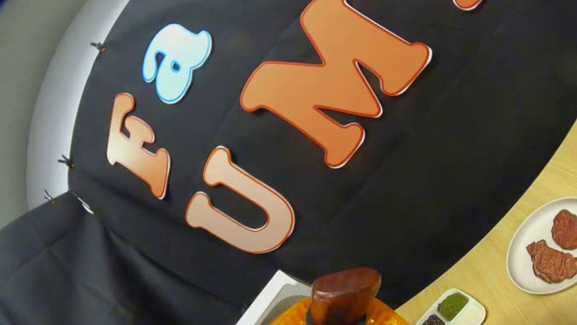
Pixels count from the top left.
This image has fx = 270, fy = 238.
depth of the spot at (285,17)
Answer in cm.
It's roughly 48.1 cm from the lens.
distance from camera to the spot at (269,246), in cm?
Its depth is about 67.1 cm.
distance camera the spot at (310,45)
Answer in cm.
Around 48.9 cm.
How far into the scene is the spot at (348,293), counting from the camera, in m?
Estimated at 0.094 m.
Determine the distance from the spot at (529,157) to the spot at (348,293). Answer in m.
0.623 m or so.
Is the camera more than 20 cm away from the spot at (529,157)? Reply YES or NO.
YES
